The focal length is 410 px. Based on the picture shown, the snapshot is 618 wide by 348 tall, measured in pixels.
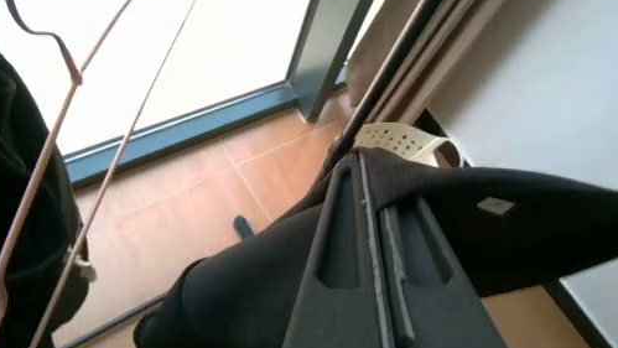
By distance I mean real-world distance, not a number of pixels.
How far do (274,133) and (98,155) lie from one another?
585 mm

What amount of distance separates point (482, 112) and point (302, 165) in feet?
2.333

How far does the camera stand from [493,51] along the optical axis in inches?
53.88

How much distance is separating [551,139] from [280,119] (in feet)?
3.181

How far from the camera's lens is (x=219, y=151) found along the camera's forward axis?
1454mm

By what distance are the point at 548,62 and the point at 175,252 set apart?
131.2 cm

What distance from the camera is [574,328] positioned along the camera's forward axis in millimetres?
1474

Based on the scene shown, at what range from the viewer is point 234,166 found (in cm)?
144.4

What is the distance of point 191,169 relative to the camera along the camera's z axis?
4.594ft

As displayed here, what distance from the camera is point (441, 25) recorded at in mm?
1267

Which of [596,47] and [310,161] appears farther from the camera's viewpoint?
[310,161]

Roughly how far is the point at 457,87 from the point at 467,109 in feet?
0.314

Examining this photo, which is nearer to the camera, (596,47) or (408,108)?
(596,47)

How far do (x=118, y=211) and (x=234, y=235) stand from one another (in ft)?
1.176

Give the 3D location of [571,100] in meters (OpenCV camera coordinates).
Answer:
(0.825, -0.231, 1.210)

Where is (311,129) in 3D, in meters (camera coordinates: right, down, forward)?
(0.012, -0.174, 1.597)

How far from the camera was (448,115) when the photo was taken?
1637 mm

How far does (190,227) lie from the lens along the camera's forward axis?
1.316 meters

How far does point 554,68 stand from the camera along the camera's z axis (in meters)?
1.218

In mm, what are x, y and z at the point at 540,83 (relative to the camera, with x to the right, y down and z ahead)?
(758, -297, 1271)
